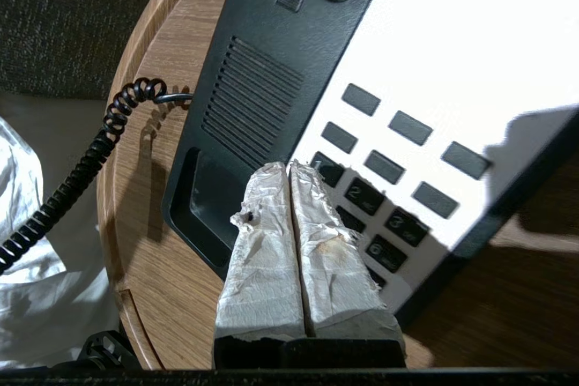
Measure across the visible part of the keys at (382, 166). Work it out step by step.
Real span ≈ 1.4 cm
Endpoints: (368, 157), (399, 177)
Span in the image = √((399 - 368)² + (177 - 157)²) = 37 px
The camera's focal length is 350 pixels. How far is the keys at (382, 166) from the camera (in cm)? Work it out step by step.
Depth = focal length · real span / span in the image = 350 · 1.4 / 37 = 13.2 cm
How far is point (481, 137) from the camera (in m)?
0.111
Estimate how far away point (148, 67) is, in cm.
25.2
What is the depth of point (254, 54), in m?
0.159
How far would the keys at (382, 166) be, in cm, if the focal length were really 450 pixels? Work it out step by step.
Depth = focal length · real span / span in the image = 450 · 1.4 / 37 = 17.0 cm
